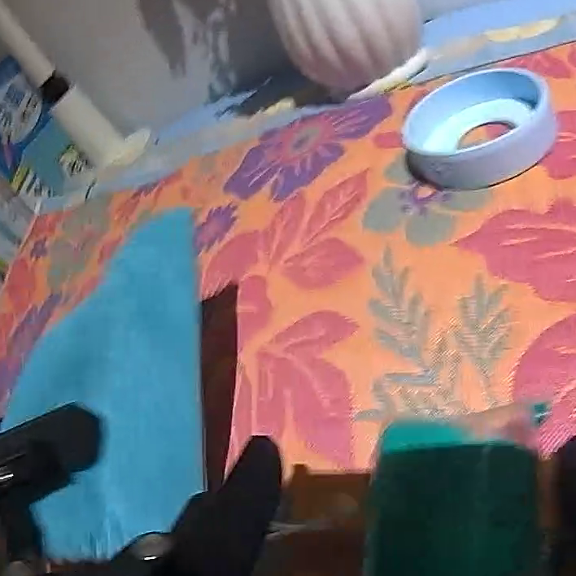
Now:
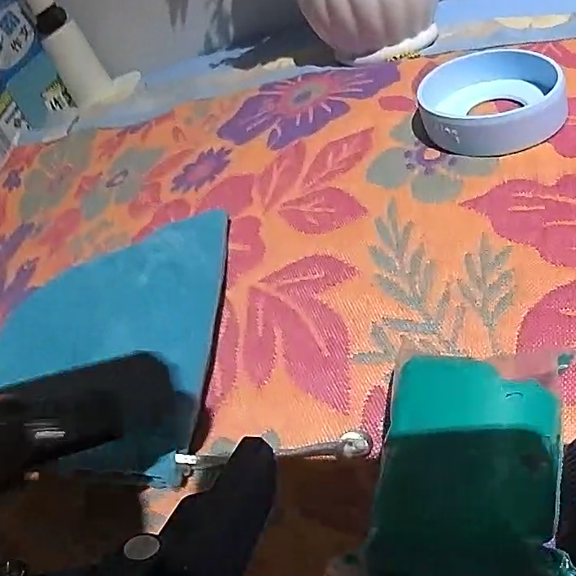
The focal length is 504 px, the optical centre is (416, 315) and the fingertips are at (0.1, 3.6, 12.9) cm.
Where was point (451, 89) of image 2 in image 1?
[439, 120]
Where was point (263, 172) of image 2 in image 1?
[267, 227]
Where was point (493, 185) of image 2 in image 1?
[486, 219]
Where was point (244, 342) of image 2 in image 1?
[257, 406]
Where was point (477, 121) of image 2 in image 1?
[463, 155]
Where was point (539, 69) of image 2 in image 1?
[526, 86]
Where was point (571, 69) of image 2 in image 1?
[560, 80]
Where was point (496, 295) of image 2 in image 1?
[490, 340]
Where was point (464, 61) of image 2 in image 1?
[450, 87]
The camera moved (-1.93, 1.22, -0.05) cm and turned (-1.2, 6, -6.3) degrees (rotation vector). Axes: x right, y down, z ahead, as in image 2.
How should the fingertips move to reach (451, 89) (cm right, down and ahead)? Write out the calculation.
Same point in image 1: (439, 120)
Lens distortion: large, but it has little effect on this depth
Without the rotation = (439, 120) rotated by (1.2, -6, 6.3) degrees = (408, 109)
Parallax in x = 408 − 451 = -43 px
Pixels from centre = 408 − 416 = -8 px
Depth = (focal length × move right − pixels from centre × move ahead) / parallax = (504 × (-1.93) − (-8) × (-0.05)) / (-43) = (-972.72 − 0.4) / (-43) = -973.12 / (-43) = 22.6 cm
Right of the camera ≈ 1.7 cm
Down from the camera ≈ -10.9 cm
Offset = (right, down, depth) − fingertips = (1.7, -10.9, 22.6) − (0.1, 3.6, 12.9) = (1.6, -14.5, 9.7) cm
Would the fingertips close on that exact spot? no
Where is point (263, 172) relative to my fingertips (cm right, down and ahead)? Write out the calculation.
Same point in image 1: (267, 227)
Lens distortion: too large to triangulate
Depth by eye ≈ 23.5 cm
Right of the camera ≈ -7.6 cm
Down from the camera ≈ -7.1 cm
Offset = (right, down, depth) − fingertips = (-7.6, -7.1, 23.5) − (0.1, 3.6, 12.9) = (-7.7, -10.7, 10.6) cm
Would the fingertips close on that exact spot? no
